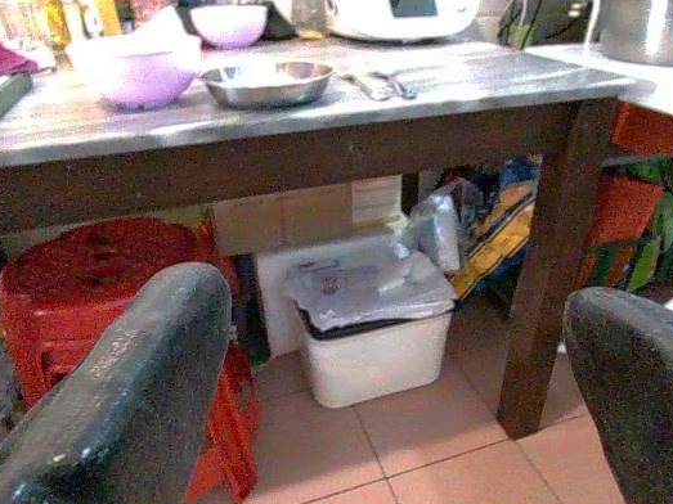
<question>How distant is the surface at [341, 397] from the surface at [472, 212]?</question>
<answer>0.510 m</answer>
<question>How distant is the surface at [358, 239] from the surface at [218, 360]?</question>
<answer>1.090 m</answer>
<question>How distant is the surface at [84, 113] from the surface at [294, 77]?</question>
<answer>0.246 m</answer>
<question>Which of the surface at [218, 360] and the surface at [341, 397] is at the front, depth-wise?</question>
<answer>The surface at [218, 360]</answer>
<question>The surface at [84, 113] is how far from the camera?</question>
<answer>0.599 m</answer>
<question>What distance is the surface at [458, 498] from the camera at?</question>
<answer>0.939 m</answer>
<question>For this image, determine the depth of the surface at [294, 77].</question>
<answer>0.668 m</answer>
<question>What depth does the camera see the surface at [472, 212] at?</question>
<answer>1.184 m</answer>
